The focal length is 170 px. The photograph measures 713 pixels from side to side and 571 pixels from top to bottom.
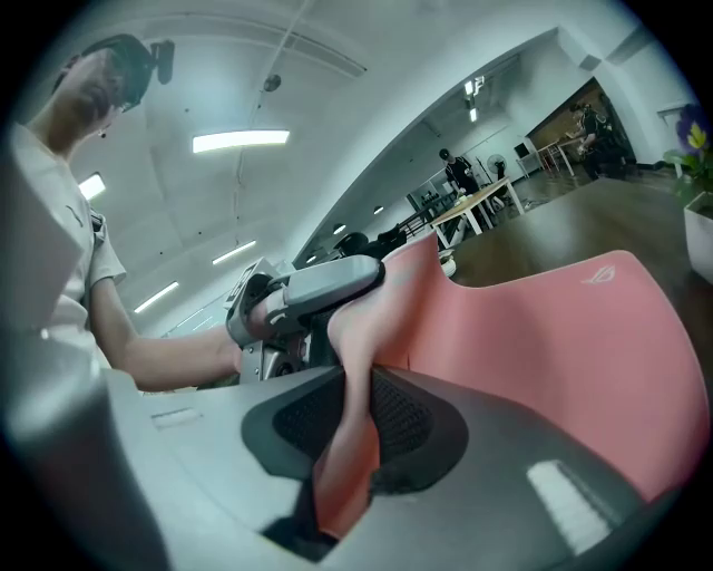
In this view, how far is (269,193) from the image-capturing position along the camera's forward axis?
361.4 cm

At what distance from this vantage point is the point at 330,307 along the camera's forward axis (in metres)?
0.132

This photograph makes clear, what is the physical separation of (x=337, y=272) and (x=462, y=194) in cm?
291.7

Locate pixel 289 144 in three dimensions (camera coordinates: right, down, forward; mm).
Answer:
(-1375, -2667, 2573)

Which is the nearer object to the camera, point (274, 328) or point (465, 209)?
point (274, 328)

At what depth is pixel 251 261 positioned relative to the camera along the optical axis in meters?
4.688

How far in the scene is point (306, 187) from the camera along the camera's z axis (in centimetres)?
334.8

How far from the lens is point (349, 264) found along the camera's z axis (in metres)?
0.126

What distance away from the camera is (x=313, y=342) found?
0.145 metres

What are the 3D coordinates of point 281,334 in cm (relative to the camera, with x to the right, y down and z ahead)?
(-7.4, 4.9, 14.5)

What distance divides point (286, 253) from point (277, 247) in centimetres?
38.3

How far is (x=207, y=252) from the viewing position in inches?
139.28

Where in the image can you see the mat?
(348,429)

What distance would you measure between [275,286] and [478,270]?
424 mm

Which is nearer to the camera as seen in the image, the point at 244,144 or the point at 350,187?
the point at 244,144

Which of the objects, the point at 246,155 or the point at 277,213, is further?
the point at 277,213

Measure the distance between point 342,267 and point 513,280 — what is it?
1.010ft

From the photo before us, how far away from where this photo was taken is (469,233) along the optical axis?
302.1 centimetres
